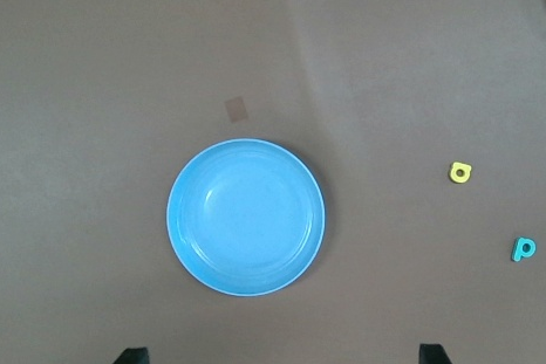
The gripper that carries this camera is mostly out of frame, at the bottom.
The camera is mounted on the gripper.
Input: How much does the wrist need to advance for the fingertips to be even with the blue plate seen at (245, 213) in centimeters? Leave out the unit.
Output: 42.1
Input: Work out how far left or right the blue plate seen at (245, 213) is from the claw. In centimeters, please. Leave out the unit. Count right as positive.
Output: -8.0
